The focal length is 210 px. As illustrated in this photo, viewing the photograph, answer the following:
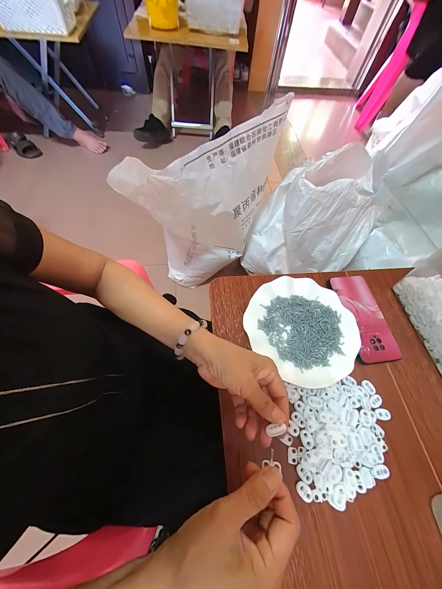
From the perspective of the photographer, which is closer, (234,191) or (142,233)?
(234,191)

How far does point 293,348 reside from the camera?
13.77 inches

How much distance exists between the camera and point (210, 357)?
24.4cm

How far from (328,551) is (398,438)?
0.17 m

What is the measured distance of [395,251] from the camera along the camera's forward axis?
70.8 centimetres

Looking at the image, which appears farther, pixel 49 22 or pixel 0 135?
pixel 0 135

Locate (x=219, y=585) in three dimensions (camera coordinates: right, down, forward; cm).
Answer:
(-0.1, 22.1, 16.1)

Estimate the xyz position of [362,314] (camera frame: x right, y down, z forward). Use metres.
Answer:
(0.259, 0.036, 0.387)

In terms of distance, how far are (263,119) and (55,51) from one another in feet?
5.17

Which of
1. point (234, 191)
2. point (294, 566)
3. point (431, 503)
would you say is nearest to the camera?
point (294, 566)

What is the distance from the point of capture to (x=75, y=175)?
4.666 feet

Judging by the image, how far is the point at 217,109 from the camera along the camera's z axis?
1.30 metres

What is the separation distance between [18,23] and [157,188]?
1.11 meters

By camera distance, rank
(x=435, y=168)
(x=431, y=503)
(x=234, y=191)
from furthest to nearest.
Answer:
(x=435, y=168)
(x=234, y=191)
(x=431, y=503)

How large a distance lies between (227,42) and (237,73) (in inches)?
35.44

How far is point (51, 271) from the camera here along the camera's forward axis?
0.25 m

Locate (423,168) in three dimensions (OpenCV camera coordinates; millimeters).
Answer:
(679, -422, 710)

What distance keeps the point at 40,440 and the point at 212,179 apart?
613mm

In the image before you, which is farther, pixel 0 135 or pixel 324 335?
pixel 0 135

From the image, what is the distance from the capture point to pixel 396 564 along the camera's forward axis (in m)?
0.25

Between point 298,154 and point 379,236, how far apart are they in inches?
42.07

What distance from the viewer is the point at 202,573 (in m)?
0.16

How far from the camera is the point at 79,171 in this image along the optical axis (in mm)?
1411
